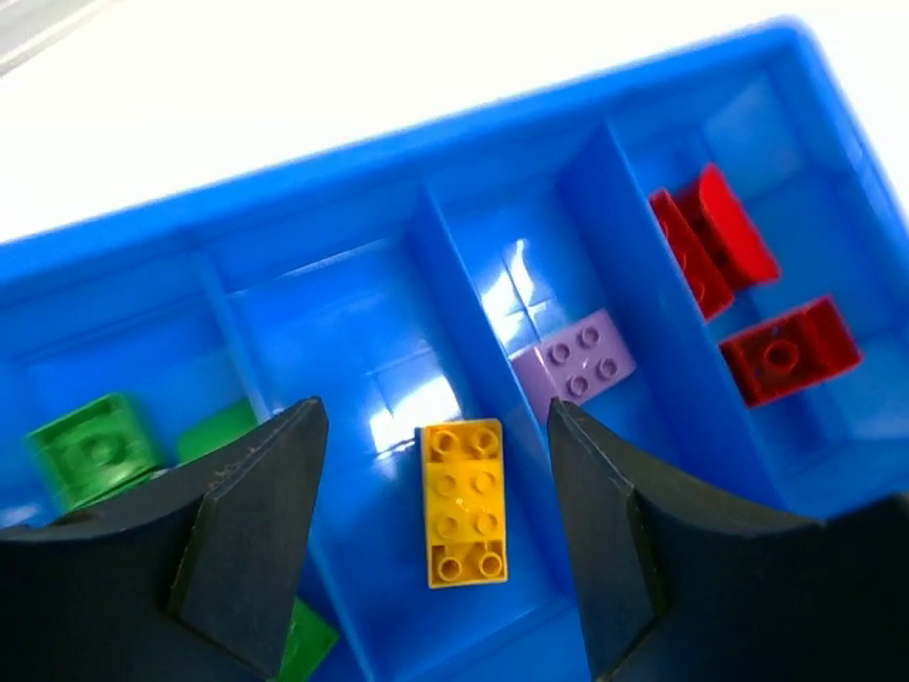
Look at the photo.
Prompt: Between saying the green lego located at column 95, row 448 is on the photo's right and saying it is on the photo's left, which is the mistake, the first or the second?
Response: the first

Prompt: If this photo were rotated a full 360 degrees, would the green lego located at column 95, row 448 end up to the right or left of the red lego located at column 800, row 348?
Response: left

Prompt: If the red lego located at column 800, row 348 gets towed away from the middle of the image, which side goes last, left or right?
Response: left

